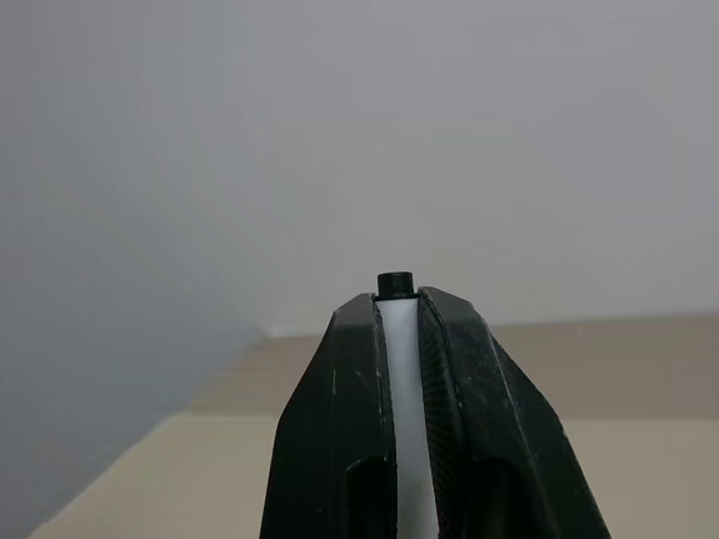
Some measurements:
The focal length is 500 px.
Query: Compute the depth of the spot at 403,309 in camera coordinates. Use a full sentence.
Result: The distance from the camera to the spot at 403,309 comes out to 9.2 centimeters.
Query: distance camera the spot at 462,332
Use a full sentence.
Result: The photo places the spot at 462,332 at a depth of 7.4 centimeters.
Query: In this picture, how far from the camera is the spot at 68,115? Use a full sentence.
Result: In this image, the depth of the spot at 68,115 is roughly 73.2 centimeters.
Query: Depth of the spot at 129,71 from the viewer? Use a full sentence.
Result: The distance from the camera to the spot at 129,71 is 69.7 centimeters.
